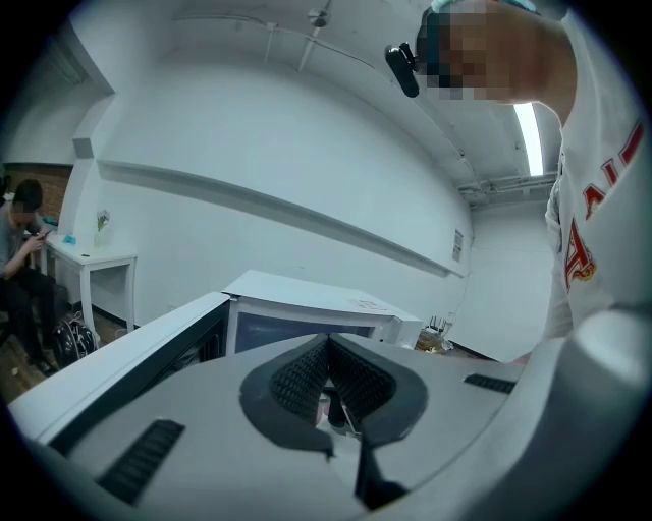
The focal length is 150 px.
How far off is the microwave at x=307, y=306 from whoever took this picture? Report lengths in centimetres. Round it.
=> 26 centimeters
